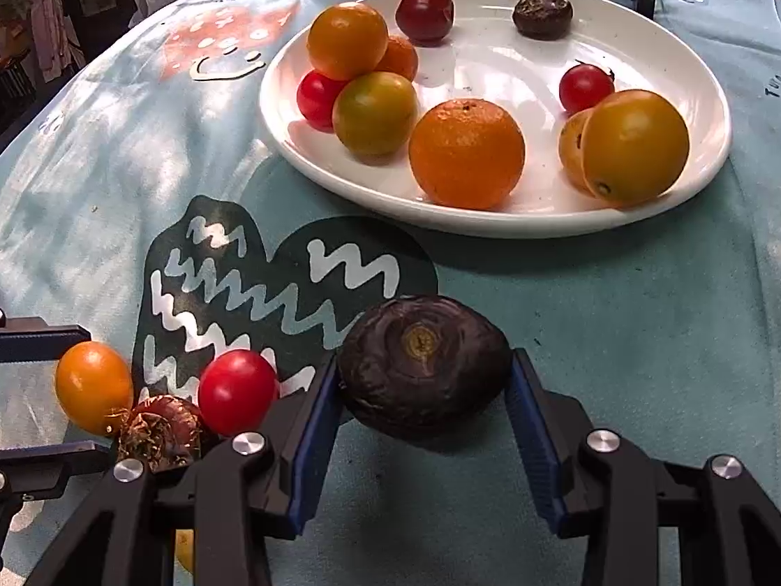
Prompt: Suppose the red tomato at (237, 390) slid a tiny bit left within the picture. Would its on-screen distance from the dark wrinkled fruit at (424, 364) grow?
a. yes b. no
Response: a

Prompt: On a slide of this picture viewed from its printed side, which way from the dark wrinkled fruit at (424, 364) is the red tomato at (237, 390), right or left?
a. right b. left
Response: b

